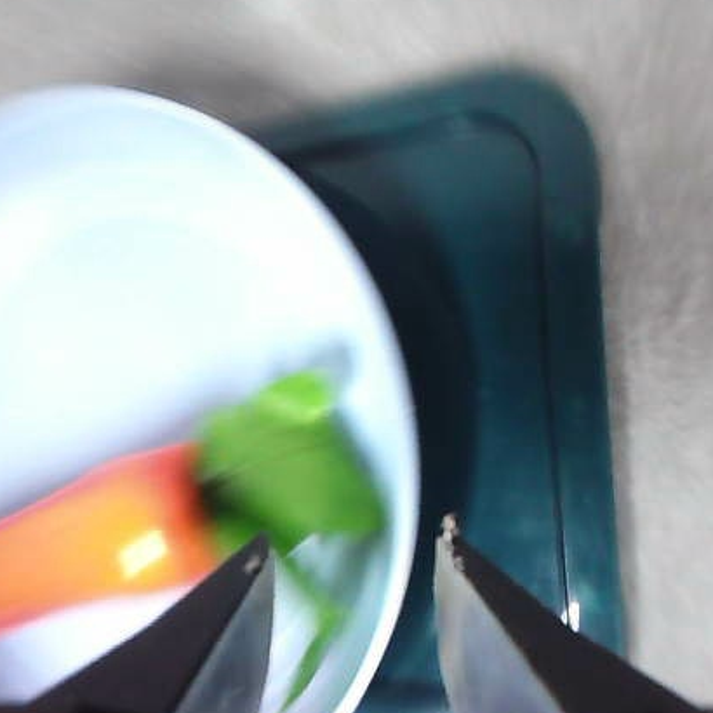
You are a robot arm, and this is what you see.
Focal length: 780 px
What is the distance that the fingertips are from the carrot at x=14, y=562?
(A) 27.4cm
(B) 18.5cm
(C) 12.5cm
C
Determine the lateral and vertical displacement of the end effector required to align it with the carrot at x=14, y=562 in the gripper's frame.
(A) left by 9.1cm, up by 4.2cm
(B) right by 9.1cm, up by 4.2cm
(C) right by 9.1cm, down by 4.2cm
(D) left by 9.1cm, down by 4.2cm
D
